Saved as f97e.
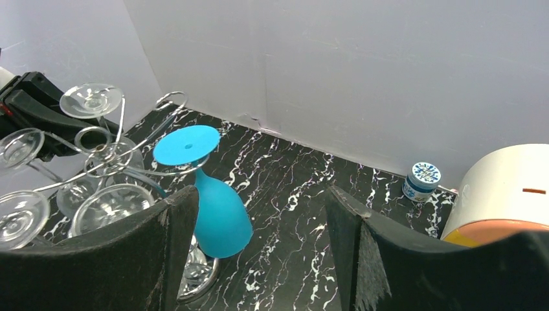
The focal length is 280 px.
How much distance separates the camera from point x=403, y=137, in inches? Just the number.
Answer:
25
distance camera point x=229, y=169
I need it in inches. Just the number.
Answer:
29
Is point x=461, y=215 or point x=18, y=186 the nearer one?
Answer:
point x=461, y=215
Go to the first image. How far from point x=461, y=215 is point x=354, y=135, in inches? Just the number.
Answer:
13
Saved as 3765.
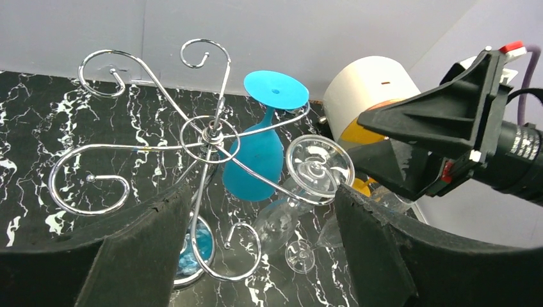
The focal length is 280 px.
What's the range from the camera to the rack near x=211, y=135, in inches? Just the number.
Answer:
10
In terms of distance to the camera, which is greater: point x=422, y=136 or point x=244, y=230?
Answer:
point x=244, y=230
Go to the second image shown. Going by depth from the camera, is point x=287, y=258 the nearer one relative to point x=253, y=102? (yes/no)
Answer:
yes
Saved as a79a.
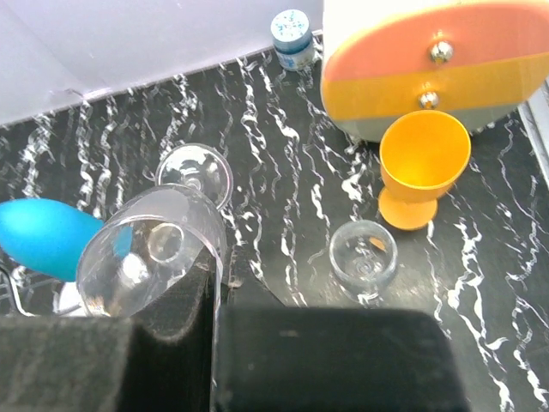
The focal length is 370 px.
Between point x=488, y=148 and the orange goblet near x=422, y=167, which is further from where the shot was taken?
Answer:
point x=488, y=148
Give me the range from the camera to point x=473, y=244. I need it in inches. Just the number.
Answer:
20
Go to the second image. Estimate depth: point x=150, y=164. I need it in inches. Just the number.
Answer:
23
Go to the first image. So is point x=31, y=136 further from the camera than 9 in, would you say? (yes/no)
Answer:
yes
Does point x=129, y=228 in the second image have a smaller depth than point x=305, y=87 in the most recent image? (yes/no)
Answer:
yes
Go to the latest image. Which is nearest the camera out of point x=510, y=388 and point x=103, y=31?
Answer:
point x=510, y=388
